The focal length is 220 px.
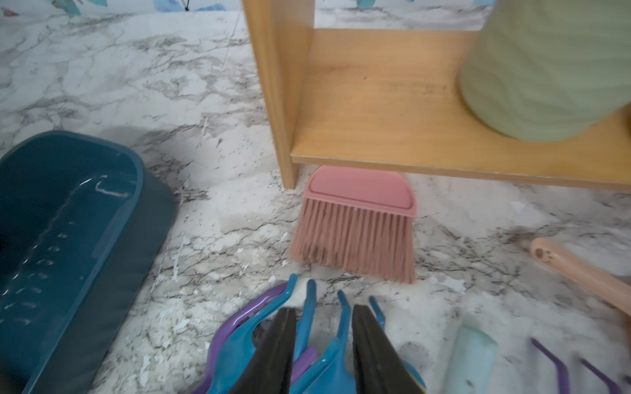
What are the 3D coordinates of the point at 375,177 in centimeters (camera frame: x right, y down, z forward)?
(6.5, -1.8, 24.6)

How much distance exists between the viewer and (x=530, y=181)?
171mm

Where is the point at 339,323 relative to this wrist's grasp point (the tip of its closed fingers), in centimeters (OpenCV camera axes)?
(2.0, 6.0, 10.8)

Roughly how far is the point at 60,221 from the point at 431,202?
16.22 inches

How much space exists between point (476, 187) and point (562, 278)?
0.338ft

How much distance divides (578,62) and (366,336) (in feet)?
0.557

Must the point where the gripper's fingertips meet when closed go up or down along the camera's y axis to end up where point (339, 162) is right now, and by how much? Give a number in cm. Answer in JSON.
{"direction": "up", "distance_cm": 7.7}

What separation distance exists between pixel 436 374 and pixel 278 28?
0.262 metres

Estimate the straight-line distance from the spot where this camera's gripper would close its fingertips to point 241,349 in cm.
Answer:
12.1

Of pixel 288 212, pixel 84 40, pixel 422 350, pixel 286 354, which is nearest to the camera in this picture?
pixel 286 354

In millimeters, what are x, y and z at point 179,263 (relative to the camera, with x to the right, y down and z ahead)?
(-146, 67, 233)

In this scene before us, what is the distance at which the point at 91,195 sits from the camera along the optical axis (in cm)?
25.8

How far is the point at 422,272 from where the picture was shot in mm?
214

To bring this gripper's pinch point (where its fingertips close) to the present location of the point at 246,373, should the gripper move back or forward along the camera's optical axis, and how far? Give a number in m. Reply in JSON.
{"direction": "back", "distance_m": 0.035}

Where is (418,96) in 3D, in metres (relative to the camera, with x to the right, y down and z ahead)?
(0.091, -0.082, 0.197)

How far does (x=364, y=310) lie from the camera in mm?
88

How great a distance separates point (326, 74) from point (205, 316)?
0.812ft

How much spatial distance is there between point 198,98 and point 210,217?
0.176 meters

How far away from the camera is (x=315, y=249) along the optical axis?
220mm

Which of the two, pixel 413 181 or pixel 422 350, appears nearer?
pixel 422 350

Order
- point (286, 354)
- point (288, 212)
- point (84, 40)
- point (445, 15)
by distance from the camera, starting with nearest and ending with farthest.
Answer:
point (286, 354) → point (288, 212) → point (445, 15) → point (84, 40)

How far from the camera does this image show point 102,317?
18.8 cm

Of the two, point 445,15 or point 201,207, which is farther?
point 445,15

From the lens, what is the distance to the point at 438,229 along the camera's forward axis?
0.228 meters

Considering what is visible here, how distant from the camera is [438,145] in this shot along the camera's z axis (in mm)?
179

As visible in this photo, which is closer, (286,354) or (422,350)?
(286,354)

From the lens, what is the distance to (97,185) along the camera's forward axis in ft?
0.857
